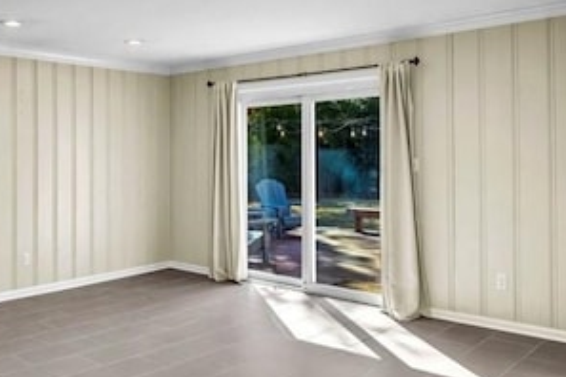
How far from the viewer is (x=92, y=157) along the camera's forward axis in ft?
20.9

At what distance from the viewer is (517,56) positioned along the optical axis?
16.6 ft

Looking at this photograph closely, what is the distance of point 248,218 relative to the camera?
6.93m

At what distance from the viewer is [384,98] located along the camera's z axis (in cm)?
559

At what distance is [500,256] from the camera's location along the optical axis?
5254 millimetres

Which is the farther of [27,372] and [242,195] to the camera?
[242,195]

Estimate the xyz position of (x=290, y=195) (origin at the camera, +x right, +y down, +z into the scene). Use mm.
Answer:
(44, 63, 6588)

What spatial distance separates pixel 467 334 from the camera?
16.7ft

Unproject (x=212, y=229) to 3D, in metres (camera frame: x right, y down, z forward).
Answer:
(-0.83, 0.46, 6.87)

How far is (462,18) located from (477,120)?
2.76 ft

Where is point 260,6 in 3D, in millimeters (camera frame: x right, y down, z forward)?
(-181, -1351, 4432)

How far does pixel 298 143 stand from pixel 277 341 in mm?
2427

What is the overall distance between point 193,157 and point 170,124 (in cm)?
57

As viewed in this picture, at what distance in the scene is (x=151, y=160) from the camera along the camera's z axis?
7142 mm

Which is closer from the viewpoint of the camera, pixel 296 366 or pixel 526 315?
pixel 296 366

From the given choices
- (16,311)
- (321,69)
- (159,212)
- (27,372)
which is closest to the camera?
(27,372)

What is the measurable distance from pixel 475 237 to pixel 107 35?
356 cm

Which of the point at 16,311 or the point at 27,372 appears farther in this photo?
the point at 16,311

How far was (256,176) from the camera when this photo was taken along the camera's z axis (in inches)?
272

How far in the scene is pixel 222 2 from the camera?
14.0 feet

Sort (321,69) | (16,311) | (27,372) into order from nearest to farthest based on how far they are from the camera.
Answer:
(27,372), (16,311), (321,69)

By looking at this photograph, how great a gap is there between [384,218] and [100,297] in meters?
2.79

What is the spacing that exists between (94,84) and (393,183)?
331 cm
